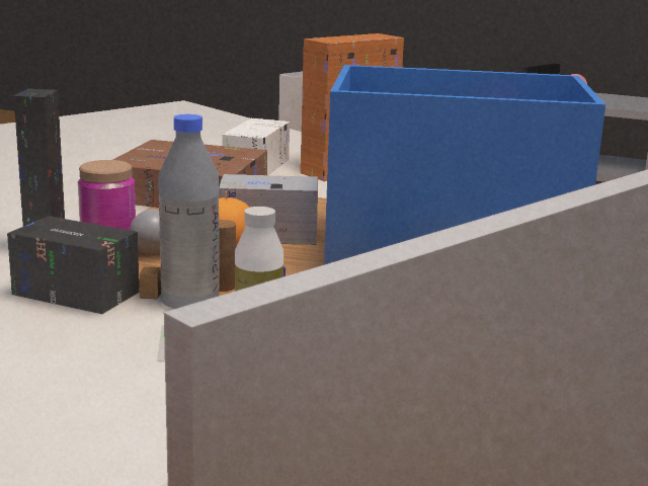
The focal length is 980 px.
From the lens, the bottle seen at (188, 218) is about 39.9 inches away.
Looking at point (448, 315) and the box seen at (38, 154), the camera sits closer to point (448, 315).
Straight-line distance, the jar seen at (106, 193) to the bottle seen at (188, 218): 8.6 inches.
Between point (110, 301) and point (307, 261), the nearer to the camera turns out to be point (110, 301).
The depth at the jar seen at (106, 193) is 46.8 inches.
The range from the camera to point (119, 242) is 40.8 inches.
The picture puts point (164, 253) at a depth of 40.8 inches.
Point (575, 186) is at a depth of 43.0 inches.
